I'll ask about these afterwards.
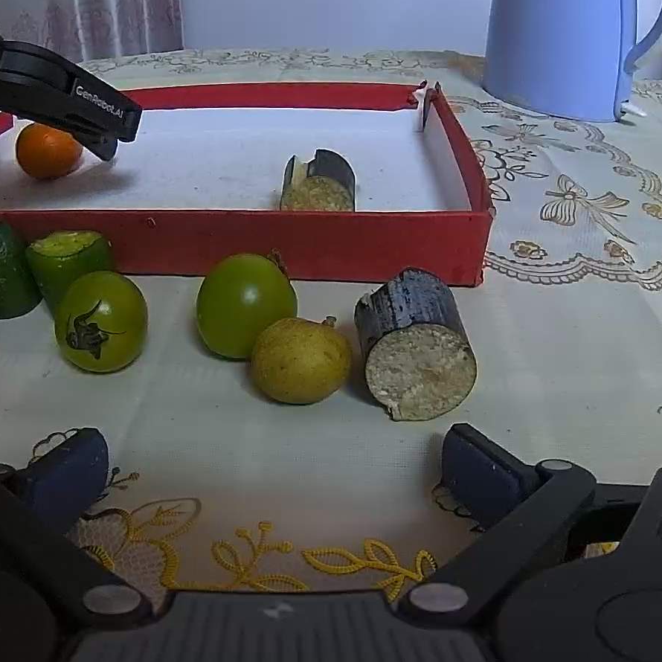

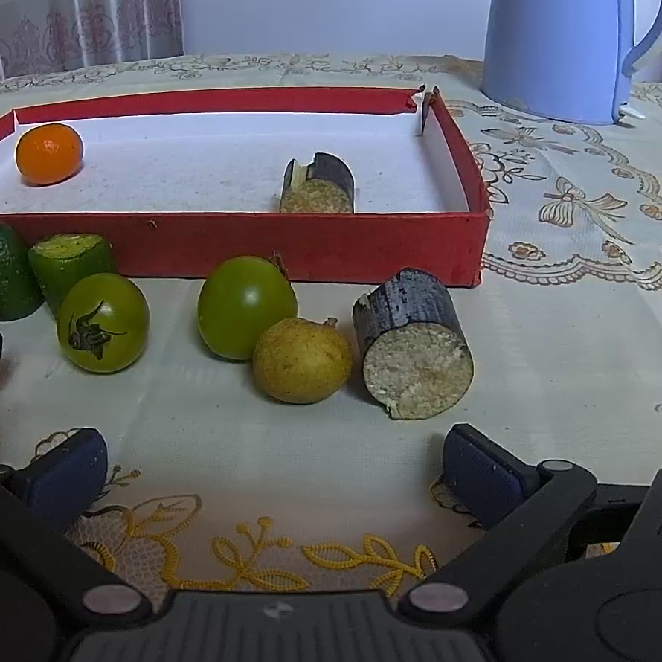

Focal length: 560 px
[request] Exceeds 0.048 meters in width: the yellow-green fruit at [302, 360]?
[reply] No.
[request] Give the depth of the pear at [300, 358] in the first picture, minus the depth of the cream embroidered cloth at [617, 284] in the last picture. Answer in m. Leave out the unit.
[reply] -0.063
